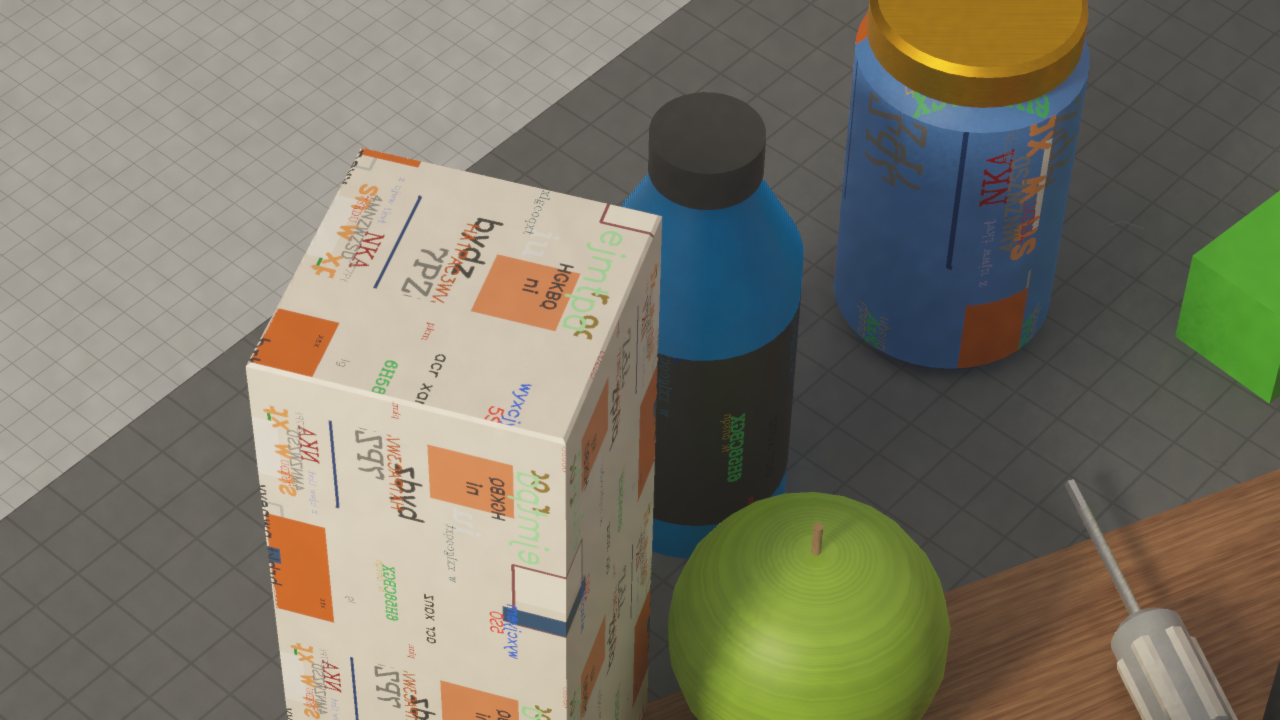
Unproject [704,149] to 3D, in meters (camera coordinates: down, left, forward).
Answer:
(-0.053, -0.016, 0.777)

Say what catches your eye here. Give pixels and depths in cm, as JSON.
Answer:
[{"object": "bottle", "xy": [718, 317], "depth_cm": 79.5}, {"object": "jar", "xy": [958, 173], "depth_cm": 85.0}]

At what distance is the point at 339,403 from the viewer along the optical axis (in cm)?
65.9

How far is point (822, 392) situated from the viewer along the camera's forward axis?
911 mm

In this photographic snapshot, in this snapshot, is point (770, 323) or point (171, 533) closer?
point (770, 323)

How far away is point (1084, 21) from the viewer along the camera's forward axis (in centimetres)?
84.1

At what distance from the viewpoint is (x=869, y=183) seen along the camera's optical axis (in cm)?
87.3

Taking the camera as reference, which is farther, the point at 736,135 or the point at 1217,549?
the point at 1217,549

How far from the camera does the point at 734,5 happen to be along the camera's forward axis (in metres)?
1.026

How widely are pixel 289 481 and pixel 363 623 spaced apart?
0.049m

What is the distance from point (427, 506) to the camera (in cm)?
67.6

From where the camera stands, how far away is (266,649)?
84.5cm

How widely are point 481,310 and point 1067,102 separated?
240 mm

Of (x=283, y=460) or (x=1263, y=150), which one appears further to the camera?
(x=1263, y=150)

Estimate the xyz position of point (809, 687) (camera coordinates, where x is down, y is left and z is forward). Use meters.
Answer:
(0.083, -0.043, 0.773)

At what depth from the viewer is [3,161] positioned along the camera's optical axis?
1920 millimetres

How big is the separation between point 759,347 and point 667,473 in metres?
0.053

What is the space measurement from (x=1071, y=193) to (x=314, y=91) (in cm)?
106.3
